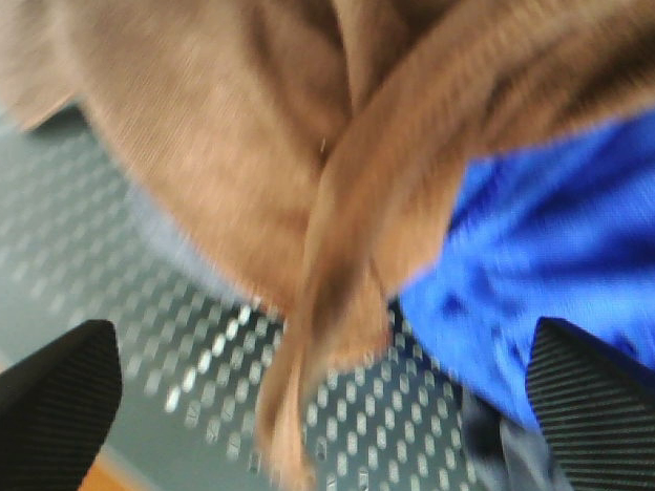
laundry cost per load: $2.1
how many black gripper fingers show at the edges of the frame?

There are two black gripper fingers.

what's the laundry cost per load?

The laundry cost is $2.1 per load.

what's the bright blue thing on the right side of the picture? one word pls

Cloth

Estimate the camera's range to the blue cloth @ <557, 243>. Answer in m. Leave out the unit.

0.172

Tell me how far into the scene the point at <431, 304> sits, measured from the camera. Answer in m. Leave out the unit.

0.214

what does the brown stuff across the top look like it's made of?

It looks like it's made of soft fabric.

